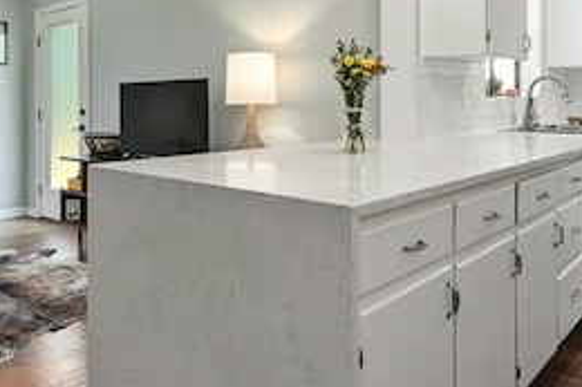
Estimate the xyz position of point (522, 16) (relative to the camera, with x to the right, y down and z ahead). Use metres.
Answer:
(1.31, -1.07, 3.68)

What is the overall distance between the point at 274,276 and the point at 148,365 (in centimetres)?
60

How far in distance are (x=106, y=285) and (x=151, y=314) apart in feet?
0.74

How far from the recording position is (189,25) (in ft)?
14.4

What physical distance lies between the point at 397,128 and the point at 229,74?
1.13m

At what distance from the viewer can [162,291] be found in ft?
5.85

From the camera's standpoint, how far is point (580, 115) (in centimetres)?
547

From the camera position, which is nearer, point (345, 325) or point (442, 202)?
point (345, 325)

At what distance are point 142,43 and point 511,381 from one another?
3546 millimetres

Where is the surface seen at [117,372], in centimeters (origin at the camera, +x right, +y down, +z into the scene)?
(-57, 56, 196)

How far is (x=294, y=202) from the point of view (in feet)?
4.85

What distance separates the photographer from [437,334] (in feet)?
5.96

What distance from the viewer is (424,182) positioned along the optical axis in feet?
5.74

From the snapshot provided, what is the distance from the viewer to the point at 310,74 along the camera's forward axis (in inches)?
149

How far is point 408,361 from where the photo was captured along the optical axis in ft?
5.51

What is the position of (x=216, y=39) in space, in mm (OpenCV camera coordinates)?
(-569, -1150, 4246)

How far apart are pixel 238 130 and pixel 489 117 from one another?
5.41 feet

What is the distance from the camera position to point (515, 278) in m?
2.34

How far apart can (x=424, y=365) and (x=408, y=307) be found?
7.8 inches
